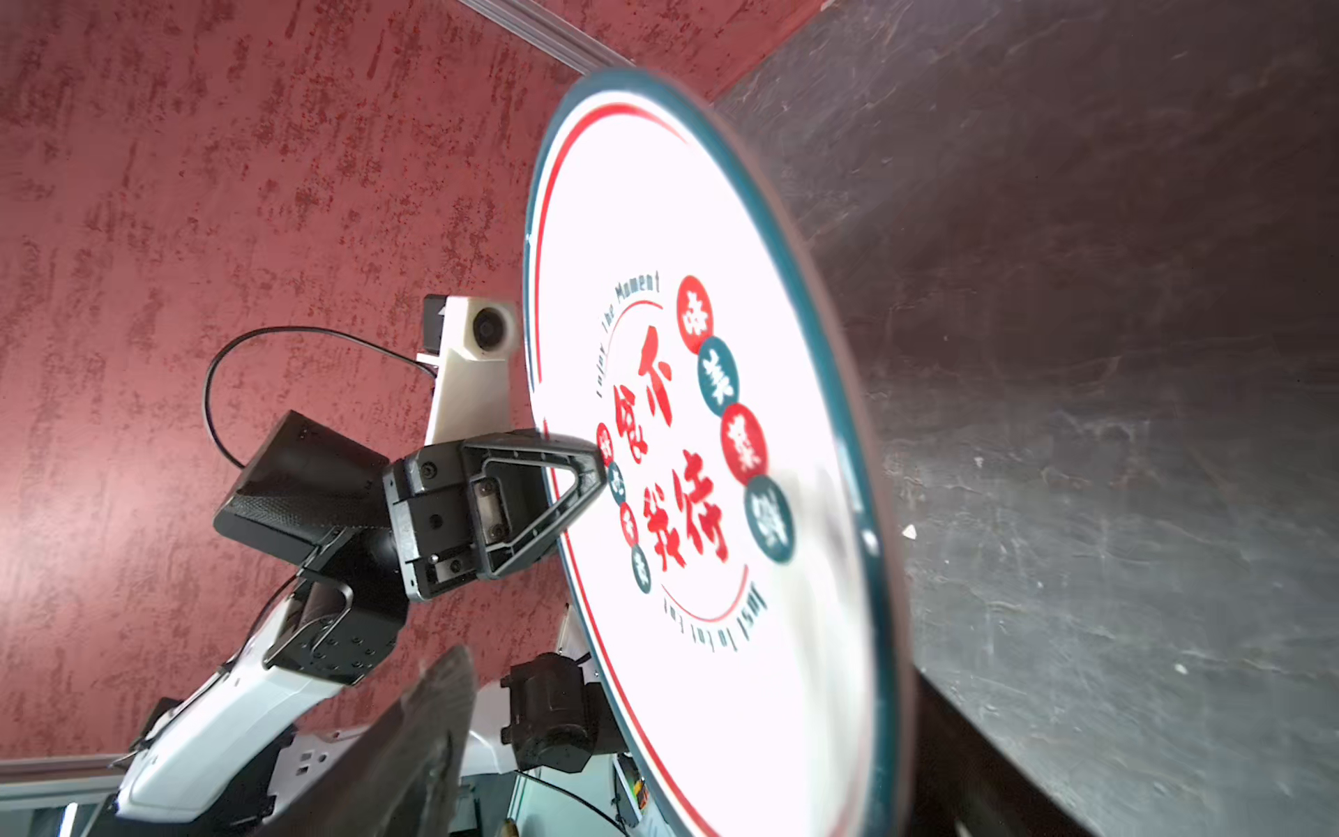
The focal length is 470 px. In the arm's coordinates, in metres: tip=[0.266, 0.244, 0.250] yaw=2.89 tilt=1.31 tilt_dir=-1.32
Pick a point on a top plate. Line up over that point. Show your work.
Top plate: at (732, 565)
Where the gripper would land: (777, 683)
Gap right in the image ≈ -0.008 m
Gap up in the image ≈ 0.026 m
Image right, in the arm's axes = (cos(yaw), sin(yaw)) = (cos(2.89), sin(2.89)) = (-0.969, 0.249)
Image up, in the arm's axes = (-sin(yaw), cos(yaw)) = (-0.249, -0.969)
Move = gap right × image right + gap up × image up = -0.008 × (-0.969, 0.249) + 0.026 × (-0.249, -0.969) = (0.001, -0.027) m
New position = tip + move = (0.266, 0.244) + (0.001, -0.027) = (0.267, 0.217) m
Length of the move = √(0.001² + (-0.027)²) = 0.027 m
Lined up to begin with (within 0.02 m)? 0.027 ≥ 0.02, so no
